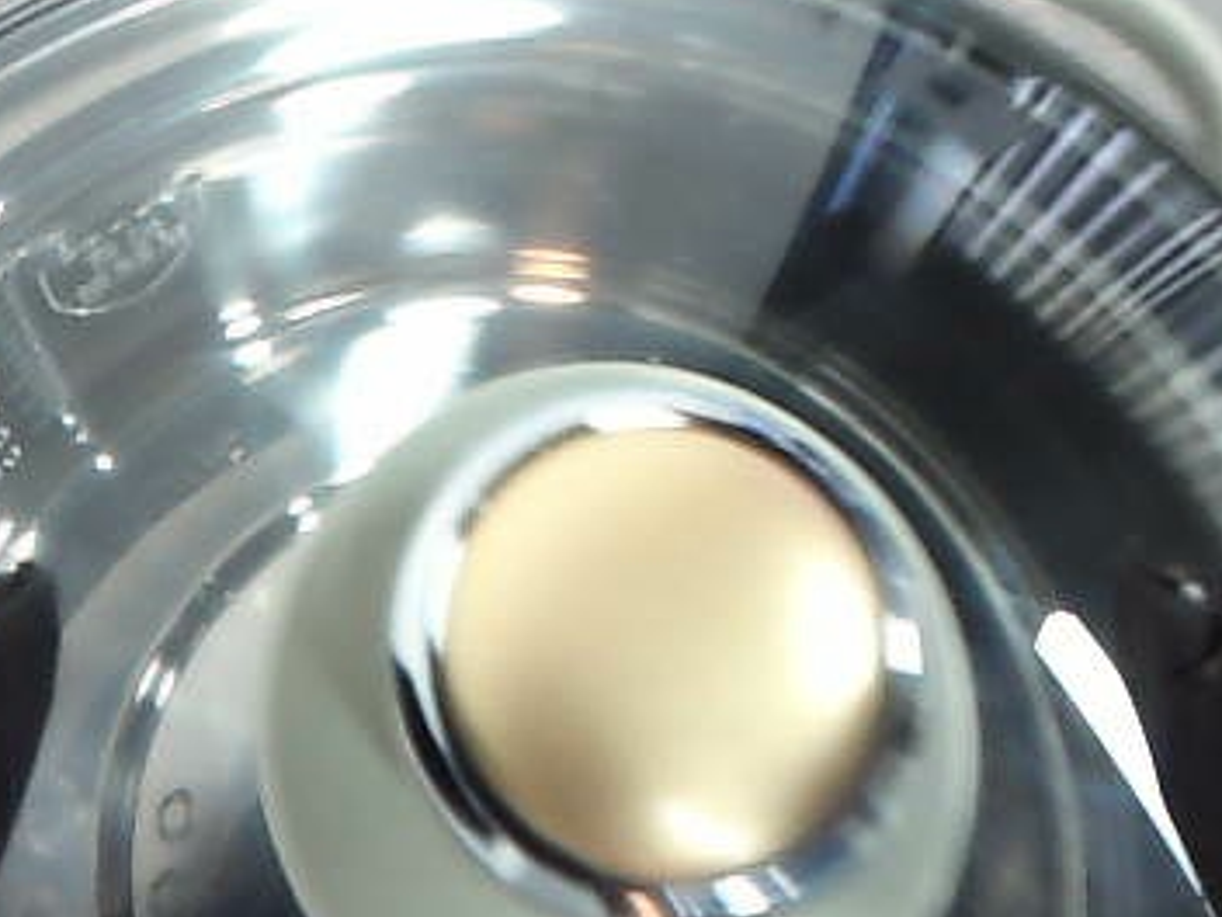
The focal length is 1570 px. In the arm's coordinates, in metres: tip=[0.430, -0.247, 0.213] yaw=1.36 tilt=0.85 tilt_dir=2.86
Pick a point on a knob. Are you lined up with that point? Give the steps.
Knob: pixel (637, 741)
Where the gripper would land, going straight down: (584, 615)
Offset right in the picture ≈ 0.004 m
Offset up in the picture ≈ -0.010 m
Picture right, in the arm's axes = (cos(yaw), sin(yaw)) = (cos(1.36), sin(1.36)) = (0.209, 0.978)
Picture up, in the arm's axes = (-sin(yaw), cos(yaw)) = (-0.978, 0.209)
Move = offset right * picture right + offset up * picture up = 0.004 * (0.209, 0.978) + (-0.010) * (-0.978, 0.209) = (0.011, 0.002) m
Target = tip + move = (0.430, -0.247) + (0.011, 0.002) = (0.441, -0.245) m
Length of the move = sqrt(0.011^2 + 0.002^2) = 0.011 m
Lined up (within 0.02 m)? 0.011 < 0.02, so yes
